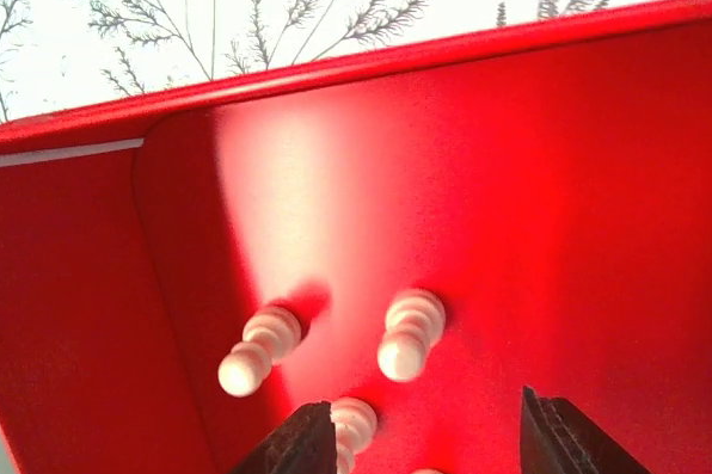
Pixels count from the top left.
The separation between the fingertips and the red tray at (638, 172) measures 77 mm.
